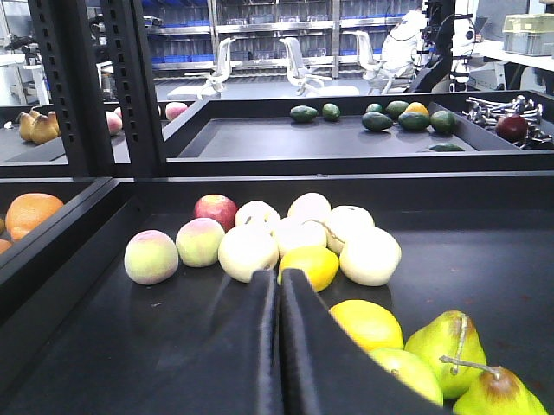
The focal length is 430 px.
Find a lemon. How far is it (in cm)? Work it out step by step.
Pixel: (309, 264)
Edges: (281, 260), (337, 272)
Apparent size = √((337 - 281)² + (272 - 260)²) = 57 px
True size ≈ 7.8 cm
Distance = focal length · true size / apparent size = 430 · 7.8 / 57 = 58.8 cm
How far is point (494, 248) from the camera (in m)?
0.67
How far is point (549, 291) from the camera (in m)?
0.57
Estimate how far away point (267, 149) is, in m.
1.21
